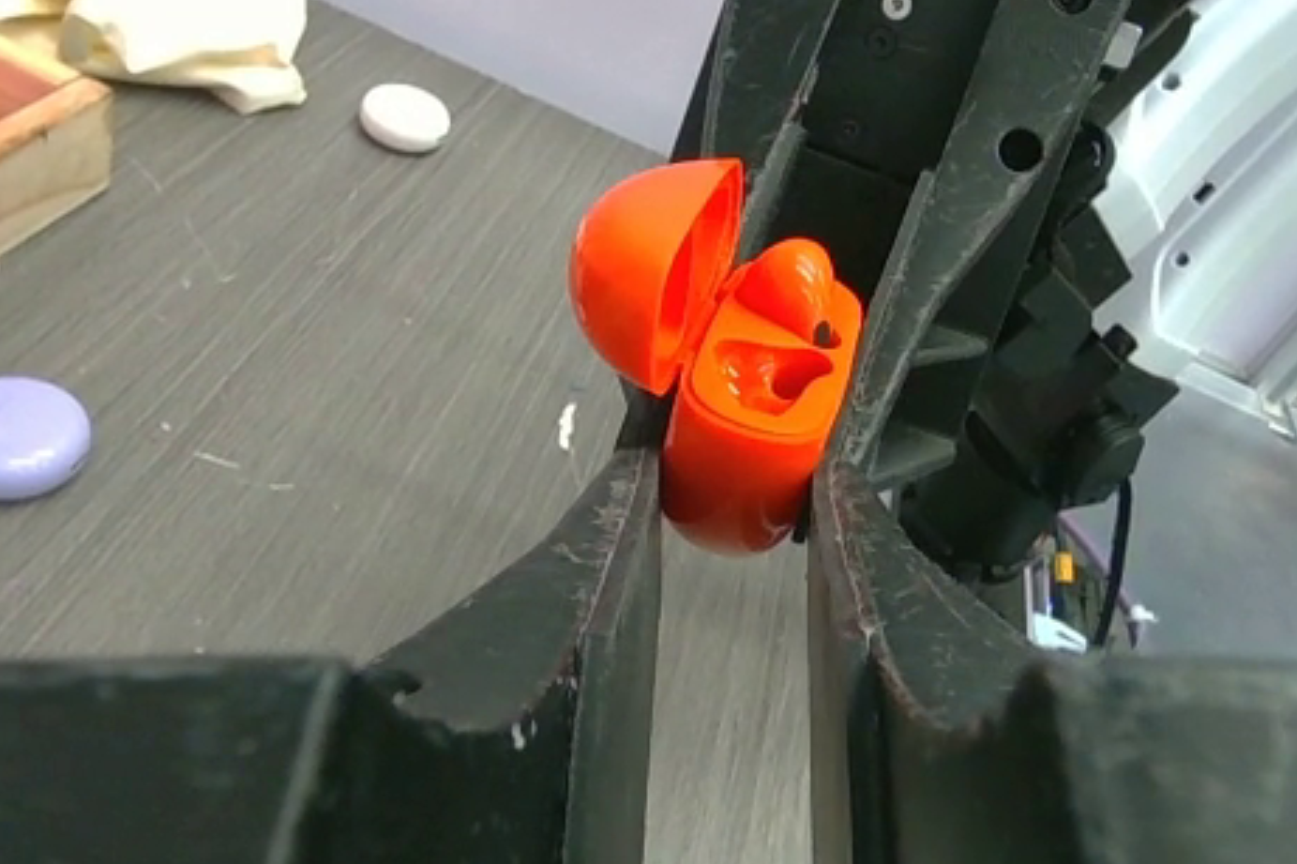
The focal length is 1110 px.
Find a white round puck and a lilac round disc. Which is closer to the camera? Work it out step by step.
White round puck: at (398, 116), depth ≈ 61.8 cm
Lilac round disc: at (12, 434), depth ≈ 37.2 cm
Comparison: 37.2 < 61.8
Closer: lilac round disc
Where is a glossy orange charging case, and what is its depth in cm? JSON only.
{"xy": [755, 341], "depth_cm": 14.6}
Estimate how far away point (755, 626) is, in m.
0.463
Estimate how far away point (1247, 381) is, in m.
0.789
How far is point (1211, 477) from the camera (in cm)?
68.6
